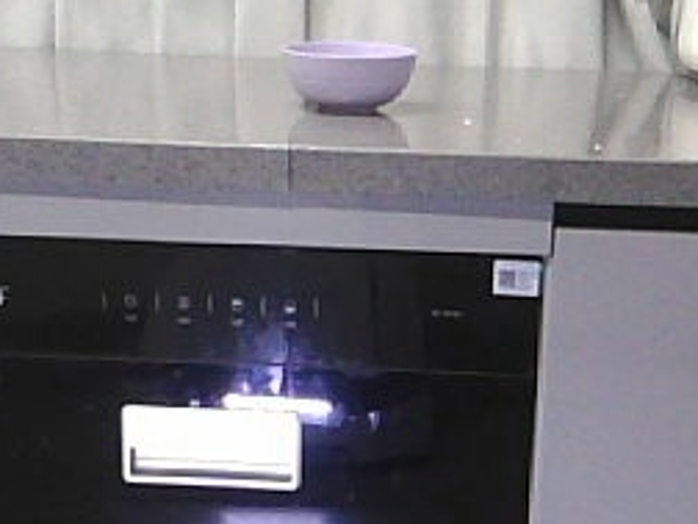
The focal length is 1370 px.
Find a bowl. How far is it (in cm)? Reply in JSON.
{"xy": [339, 73], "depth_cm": 129.6}
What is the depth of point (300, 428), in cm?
125.3
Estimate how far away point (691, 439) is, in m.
1.233
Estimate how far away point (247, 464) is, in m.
1.267
